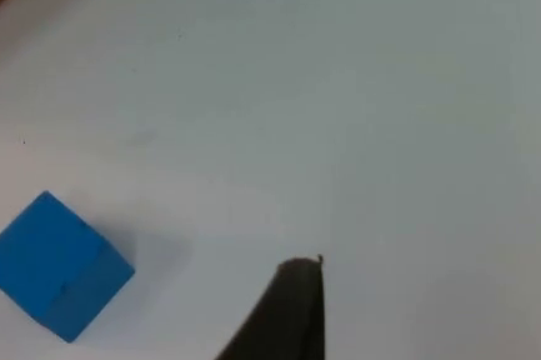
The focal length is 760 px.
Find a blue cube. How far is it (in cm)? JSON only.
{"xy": [54, 265], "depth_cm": 38.4}
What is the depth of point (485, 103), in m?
0.48
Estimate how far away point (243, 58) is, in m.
0.50
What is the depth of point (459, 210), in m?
0.44
